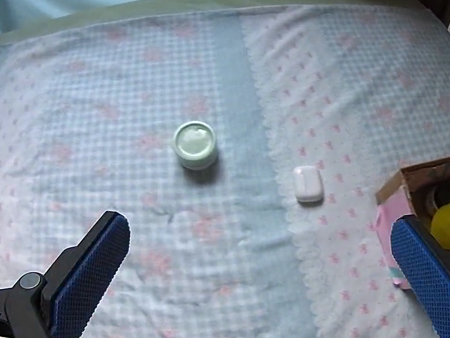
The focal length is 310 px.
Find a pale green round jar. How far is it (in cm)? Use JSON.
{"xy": [197, 145], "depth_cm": 47.2}
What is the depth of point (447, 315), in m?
0.068
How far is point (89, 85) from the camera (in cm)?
55.2
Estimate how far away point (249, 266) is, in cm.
42.2
